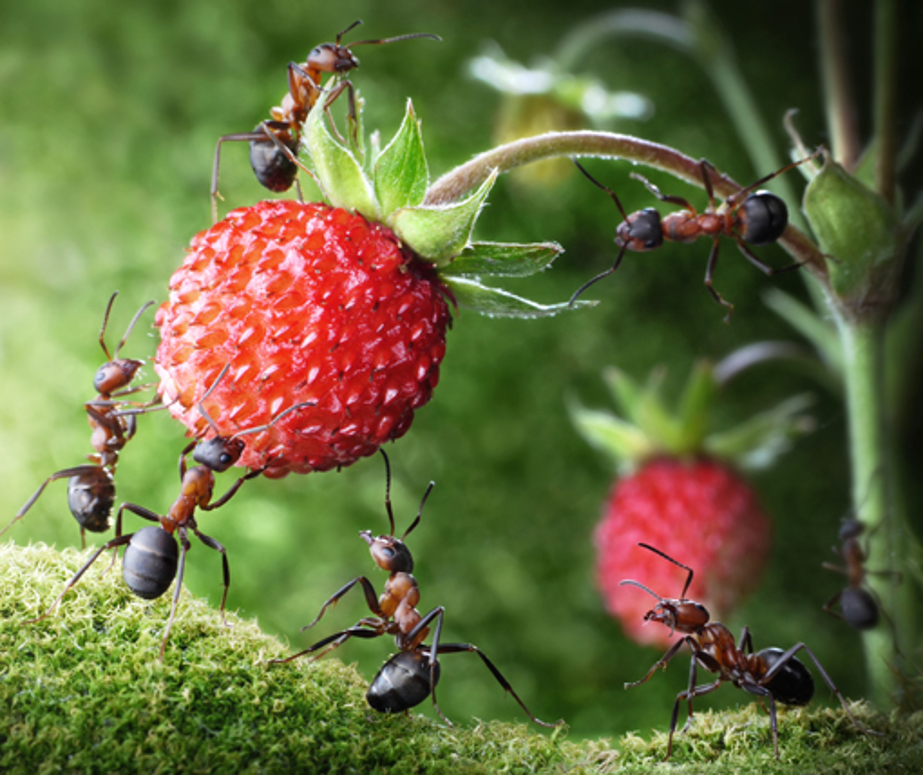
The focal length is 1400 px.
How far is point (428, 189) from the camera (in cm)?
5.9
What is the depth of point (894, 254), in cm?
6.4
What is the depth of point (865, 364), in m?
0.068
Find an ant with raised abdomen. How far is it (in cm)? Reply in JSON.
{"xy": [400, 623], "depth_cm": 5.5}
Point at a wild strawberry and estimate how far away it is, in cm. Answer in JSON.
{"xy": [330, 306], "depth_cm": 5.7}
